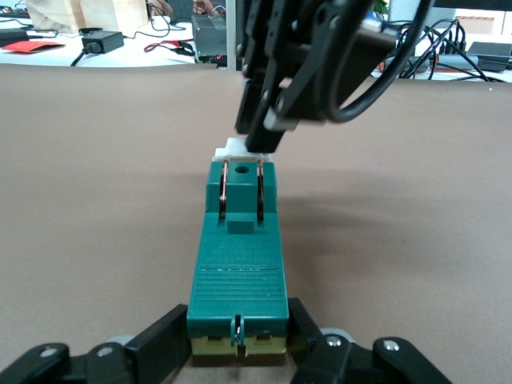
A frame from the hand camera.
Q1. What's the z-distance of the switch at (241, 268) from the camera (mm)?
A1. Roughly 145 mm

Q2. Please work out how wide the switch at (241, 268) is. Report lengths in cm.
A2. Roughly 4.1 cm

